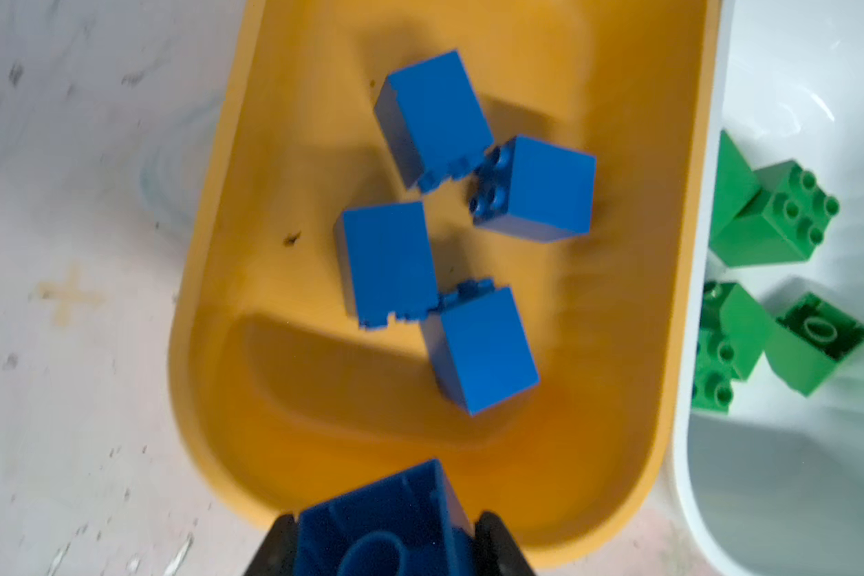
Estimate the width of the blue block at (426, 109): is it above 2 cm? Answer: Yep
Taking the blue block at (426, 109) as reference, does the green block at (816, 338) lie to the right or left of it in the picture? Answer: Right
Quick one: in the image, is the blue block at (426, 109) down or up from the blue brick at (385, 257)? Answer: Up
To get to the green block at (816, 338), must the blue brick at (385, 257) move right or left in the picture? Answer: Right
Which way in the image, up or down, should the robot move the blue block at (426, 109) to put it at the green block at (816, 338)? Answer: Down
